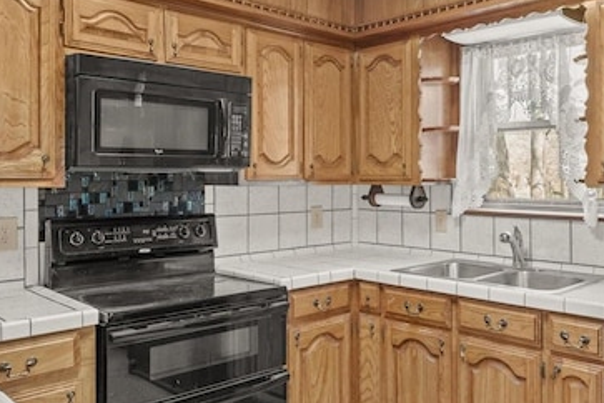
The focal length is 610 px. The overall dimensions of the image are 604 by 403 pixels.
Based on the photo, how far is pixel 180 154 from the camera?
248 centimetres

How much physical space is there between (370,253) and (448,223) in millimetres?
486

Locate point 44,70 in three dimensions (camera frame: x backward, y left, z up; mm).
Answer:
(-2271, 907, 466)

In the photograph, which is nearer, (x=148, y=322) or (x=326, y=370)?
(x=148, y=322)

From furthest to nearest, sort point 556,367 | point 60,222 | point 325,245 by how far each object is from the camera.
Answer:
point 325,245 > point 60,222 > point 556,367

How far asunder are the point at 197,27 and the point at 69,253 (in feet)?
3.50

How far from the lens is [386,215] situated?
11.4ft

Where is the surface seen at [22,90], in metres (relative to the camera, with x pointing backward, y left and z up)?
(-2.23, 0.96, 0.39)

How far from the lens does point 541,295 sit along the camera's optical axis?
6.98ft

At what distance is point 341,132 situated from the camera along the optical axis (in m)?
3.20

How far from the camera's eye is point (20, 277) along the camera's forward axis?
8.15 feet

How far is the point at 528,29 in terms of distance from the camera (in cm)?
258

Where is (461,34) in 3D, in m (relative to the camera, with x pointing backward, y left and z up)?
(-2.78, -0.75, 0.78)

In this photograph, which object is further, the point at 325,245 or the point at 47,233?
the point at 325,245

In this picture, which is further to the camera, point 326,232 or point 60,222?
point 326,232

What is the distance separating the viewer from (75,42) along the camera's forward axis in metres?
2.34

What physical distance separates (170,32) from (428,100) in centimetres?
123

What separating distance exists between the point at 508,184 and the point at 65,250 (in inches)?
78.9

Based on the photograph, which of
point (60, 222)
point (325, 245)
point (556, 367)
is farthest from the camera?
point (325, 245)

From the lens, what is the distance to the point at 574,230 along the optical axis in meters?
2.58

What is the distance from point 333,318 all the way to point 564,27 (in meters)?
1.63

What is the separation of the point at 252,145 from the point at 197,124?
0.34m

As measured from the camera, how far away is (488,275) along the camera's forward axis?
2.79 meters
